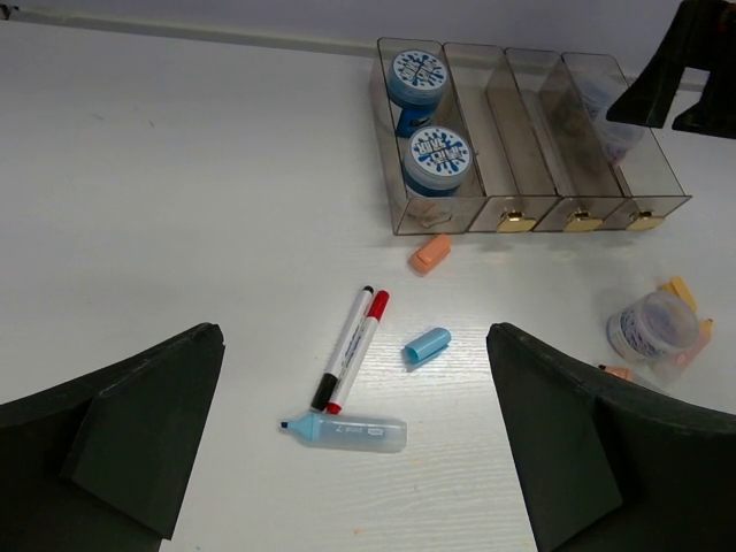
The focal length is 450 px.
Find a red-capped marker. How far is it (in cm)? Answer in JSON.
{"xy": [357, 355], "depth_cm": 39.4}
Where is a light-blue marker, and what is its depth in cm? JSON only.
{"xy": [317, 430], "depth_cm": 35.9}
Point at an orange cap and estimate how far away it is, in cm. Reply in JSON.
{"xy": [435, 250], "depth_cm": 44.6}
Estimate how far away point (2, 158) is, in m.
0.42
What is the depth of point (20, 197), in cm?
41.1
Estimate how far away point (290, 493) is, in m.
0.34
